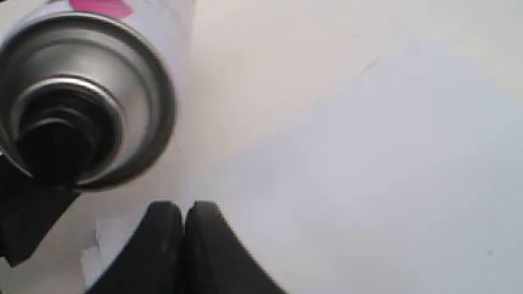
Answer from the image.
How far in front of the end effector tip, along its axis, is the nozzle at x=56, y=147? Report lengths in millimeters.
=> approximately 46 millimeters
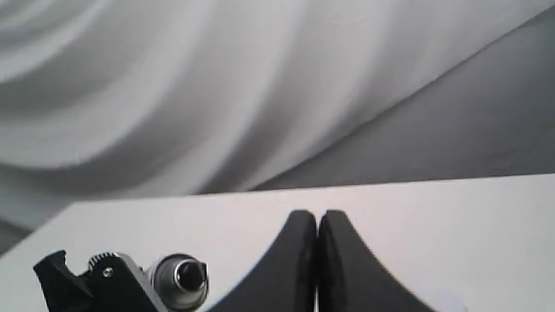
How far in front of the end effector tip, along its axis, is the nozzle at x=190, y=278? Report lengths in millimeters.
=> approximately 273 millimeters
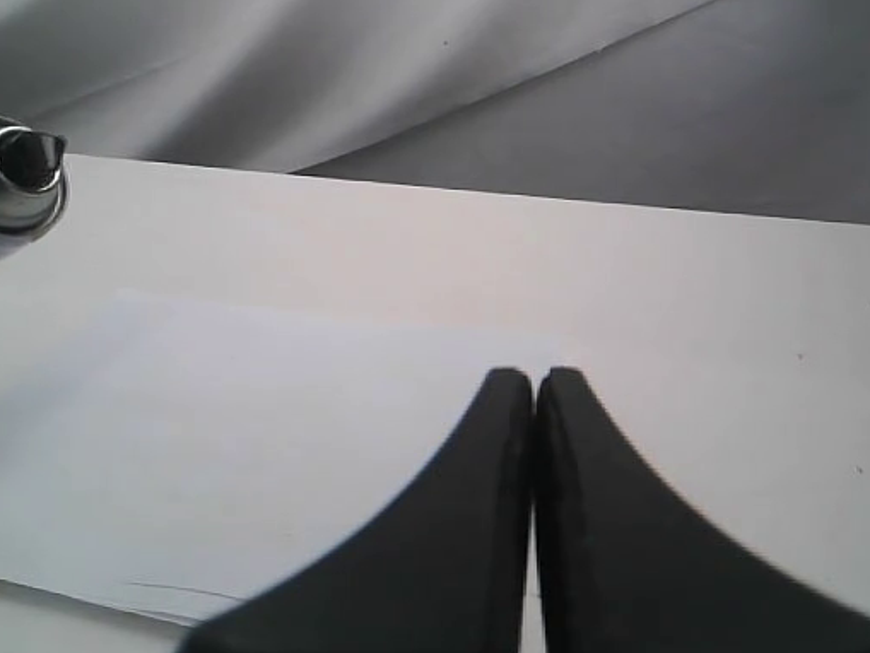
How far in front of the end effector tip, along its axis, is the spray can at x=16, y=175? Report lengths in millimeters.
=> approximately 255 millimeters
